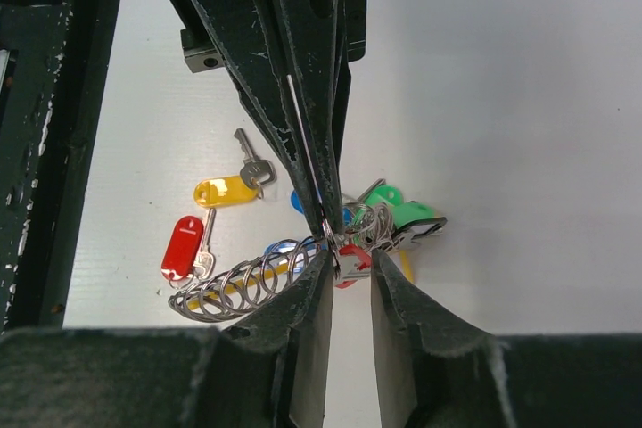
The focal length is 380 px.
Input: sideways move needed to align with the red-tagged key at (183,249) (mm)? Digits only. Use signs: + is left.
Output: 123
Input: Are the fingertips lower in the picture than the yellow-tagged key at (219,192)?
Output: yes
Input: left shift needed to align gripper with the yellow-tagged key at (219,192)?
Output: yes
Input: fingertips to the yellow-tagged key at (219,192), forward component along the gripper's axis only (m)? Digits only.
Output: 0.113
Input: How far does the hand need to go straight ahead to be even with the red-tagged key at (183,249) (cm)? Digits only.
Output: 7.5
